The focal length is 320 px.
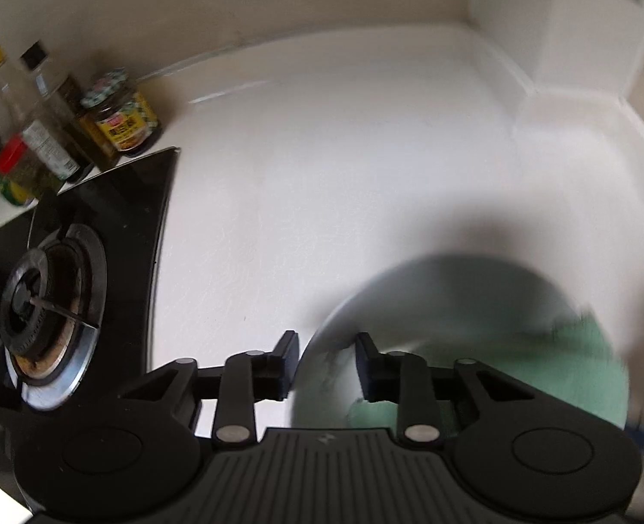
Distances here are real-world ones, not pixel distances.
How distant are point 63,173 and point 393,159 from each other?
40.1cm

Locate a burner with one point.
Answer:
(41, 311)

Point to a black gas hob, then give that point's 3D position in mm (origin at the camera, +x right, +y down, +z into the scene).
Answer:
[92,242], at (-233, -20, 266)

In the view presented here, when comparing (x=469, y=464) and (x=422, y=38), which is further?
(x=422, y=38)

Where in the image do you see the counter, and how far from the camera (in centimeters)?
(350,177), 25.7 centimeters

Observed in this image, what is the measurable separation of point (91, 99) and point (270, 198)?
235 mm

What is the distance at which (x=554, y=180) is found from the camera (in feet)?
0.75

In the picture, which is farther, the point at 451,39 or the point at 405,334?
the point at 451,39

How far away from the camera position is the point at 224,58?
1.017 feet

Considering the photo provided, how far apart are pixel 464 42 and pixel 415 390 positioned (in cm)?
39.5

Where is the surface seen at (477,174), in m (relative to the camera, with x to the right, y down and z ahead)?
(0.129, -0.073, 0.240)

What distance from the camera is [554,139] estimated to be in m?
0.25

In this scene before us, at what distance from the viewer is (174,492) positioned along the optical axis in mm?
39

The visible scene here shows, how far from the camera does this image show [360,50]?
0.32 m

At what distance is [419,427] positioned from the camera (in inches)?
2.41

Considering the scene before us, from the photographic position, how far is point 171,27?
0.865 feet

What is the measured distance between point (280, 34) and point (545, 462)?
1.334ft

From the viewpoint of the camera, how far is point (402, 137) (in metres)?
0.27

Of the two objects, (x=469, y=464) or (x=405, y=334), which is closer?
(x=469, y=464)

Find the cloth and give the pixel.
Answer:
(587, 371)

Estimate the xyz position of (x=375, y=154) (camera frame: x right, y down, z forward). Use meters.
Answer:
(0.045, -0.092, 0.264)

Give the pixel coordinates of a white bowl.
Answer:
(329, 384)

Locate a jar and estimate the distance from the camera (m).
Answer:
(122, 116), 0.275 m
